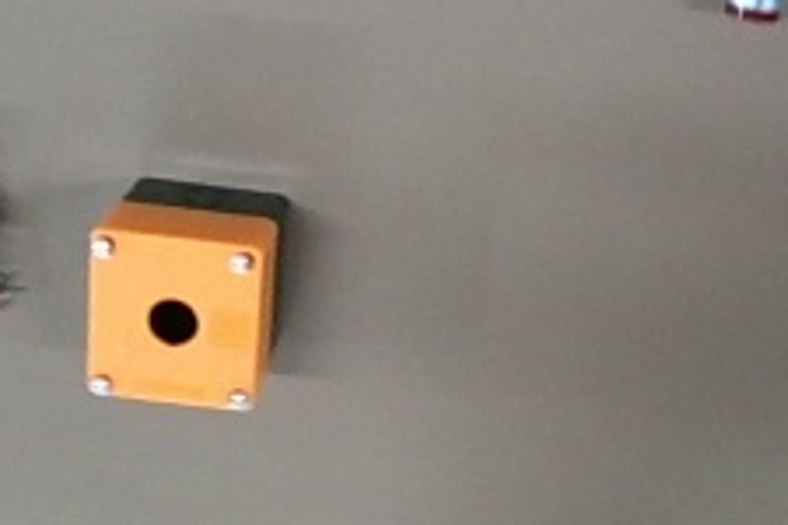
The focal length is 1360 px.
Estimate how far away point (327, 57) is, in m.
0.596
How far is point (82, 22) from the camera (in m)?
0.592
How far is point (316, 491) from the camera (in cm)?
66.5
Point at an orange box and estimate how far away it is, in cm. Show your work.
Position in the image: (183, 260)
Edges: (167, 401), (196, 182)
Size in pixels = sqrt((196 - 167)^2 + (401 - 182)^2) = 221 px
Real size: about 9.7 cm
Distance from the camera = focal length * real size / size in pixels = 1360 * 9.7 / 221 = 59.7 cm
